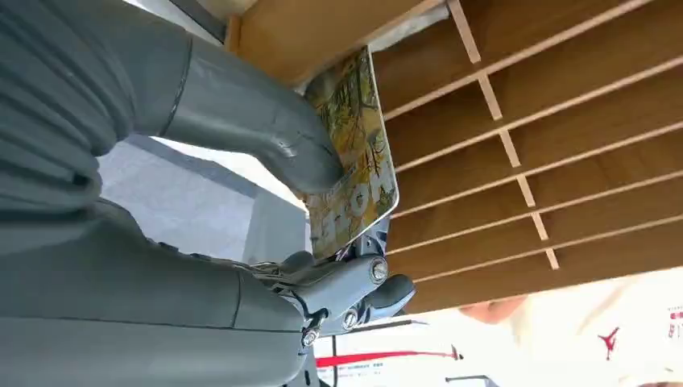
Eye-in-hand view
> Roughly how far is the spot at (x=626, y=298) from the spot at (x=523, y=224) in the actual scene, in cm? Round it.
58
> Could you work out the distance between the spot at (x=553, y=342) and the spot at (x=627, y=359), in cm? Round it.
13
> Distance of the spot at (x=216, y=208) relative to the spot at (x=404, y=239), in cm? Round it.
200
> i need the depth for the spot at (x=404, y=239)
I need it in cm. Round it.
21
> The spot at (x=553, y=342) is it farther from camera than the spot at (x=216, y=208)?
Nope.
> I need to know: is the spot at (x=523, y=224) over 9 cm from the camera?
Yep.
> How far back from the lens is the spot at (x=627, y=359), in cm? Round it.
59
